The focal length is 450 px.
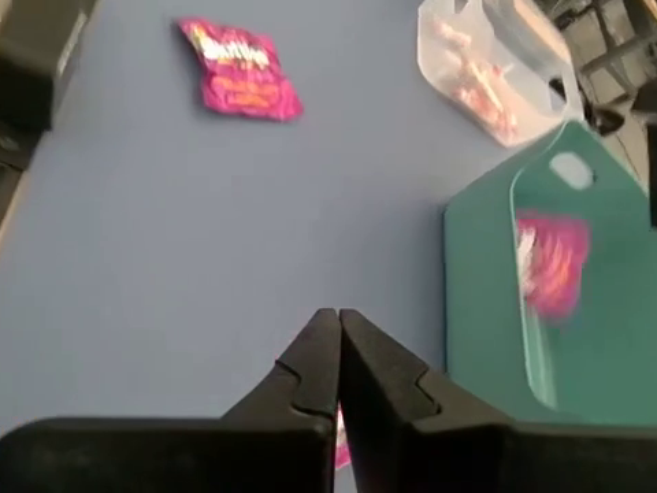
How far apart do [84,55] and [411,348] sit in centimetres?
27.9

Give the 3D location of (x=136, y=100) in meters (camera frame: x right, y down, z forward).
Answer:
(-0.109, -0.082, 0.244)

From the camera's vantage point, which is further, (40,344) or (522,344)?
(522,344)

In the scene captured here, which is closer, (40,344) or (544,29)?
(40,344)

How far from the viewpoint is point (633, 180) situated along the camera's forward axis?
412 millimetres

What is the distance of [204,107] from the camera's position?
27.3cm

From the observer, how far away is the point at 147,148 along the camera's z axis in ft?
0.785

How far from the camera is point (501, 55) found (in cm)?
61.2

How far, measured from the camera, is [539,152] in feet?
1.096

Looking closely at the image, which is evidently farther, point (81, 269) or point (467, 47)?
point (467, 47)

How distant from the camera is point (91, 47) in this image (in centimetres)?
23.6

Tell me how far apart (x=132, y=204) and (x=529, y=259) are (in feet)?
1.118

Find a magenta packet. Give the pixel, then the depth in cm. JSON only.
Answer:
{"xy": [240, 69], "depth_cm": 29.0}

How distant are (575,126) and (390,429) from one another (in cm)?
36.4

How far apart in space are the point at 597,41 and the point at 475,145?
4034 millimetres

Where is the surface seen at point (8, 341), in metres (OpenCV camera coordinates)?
(-0.129, 0.038, 0.170)

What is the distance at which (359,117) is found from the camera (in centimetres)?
37.6

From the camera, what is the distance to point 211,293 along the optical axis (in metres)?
0.238
